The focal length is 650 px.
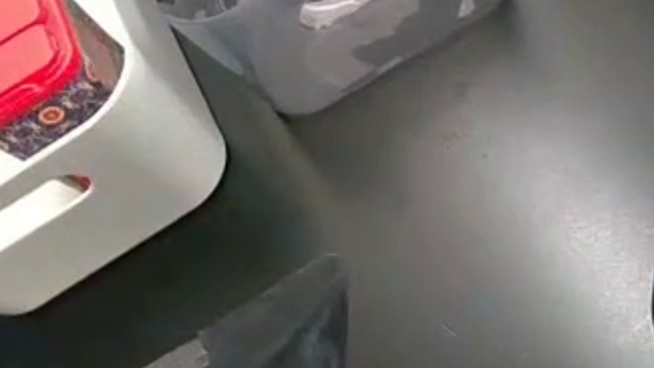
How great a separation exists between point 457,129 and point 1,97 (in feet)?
0.54

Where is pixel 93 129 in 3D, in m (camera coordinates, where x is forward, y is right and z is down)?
(0.228, -0.074, -0.018)

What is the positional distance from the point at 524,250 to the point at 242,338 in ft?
0.60

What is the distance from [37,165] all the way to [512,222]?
165 mm

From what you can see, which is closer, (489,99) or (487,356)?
(487,356)

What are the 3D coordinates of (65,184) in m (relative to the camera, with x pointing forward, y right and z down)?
(0.283, -0.102, 0.000)

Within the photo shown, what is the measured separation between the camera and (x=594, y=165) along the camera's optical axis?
0.24 meters

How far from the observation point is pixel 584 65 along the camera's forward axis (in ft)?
0.85

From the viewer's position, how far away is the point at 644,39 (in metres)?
0.25

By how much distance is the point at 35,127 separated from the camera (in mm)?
248

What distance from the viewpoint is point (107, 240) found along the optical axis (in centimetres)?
28.9

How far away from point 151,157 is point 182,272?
5.9cm

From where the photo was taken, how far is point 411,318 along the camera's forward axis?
0.813 feet

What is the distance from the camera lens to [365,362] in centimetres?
24.8

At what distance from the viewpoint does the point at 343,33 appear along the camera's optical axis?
0.25 metres

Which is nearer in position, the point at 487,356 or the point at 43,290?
the point at 487,356

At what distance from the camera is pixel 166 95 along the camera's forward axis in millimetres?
255

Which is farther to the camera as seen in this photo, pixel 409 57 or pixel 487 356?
pixel 409 57

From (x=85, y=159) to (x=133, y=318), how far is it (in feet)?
0.27

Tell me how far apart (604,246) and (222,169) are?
165 mm

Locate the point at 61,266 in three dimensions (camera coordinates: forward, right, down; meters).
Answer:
(0.290, -0.106, 0.033)
